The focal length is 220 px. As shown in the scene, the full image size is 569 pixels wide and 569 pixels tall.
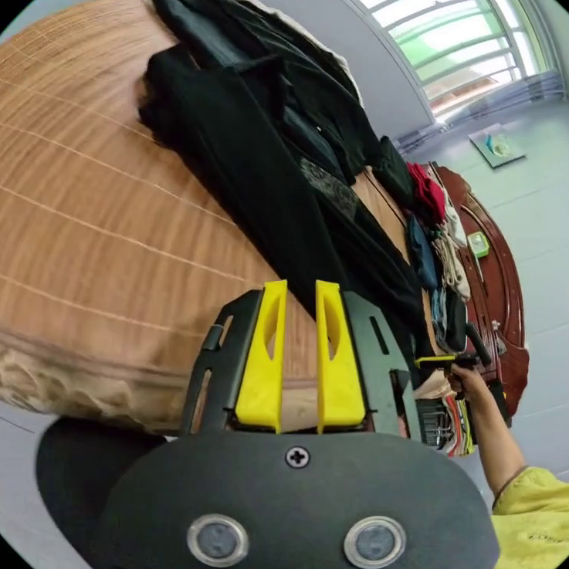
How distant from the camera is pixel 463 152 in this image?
2299 mm

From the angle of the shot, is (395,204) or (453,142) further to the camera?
(453,142)

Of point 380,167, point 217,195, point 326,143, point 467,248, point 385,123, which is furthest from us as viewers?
point 385,123

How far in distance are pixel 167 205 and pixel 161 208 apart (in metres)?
0.010

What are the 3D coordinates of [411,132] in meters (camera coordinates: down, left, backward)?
(-2.385, -1.932, -2.545)

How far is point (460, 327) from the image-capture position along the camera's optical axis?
121.7cm

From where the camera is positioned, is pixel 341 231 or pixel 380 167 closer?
pixel 341 231

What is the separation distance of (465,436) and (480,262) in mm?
1731

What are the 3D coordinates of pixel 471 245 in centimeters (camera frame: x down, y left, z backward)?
(-44.4, -203.9, -182.7)

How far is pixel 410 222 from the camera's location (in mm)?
1228

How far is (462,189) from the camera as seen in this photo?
2.140 meters

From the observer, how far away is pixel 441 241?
1474 mm

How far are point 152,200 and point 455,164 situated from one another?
3.898 m

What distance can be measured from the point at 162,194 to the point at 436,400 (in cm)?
202.2

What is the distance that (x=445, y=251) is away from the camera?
1430 mm

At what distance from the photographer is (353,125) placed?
761mm

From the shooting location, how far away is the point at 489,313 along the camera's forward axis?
1.494m

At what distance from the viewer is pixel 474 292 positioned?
1601 mm

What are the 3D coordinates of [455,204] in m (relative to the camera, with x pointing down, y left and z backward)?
(-1.030, -2.148, -2.120)

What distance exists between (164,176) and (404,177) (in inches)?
63.37

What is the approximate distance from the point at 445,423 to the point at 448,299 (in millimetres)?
990

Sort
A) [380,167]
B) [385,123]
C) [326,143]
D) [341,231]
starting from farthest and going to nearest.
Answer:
[385,123]
[380,167]
[326,143]
[341,231]

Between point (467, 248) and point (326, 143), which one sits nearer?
point (326, 143)
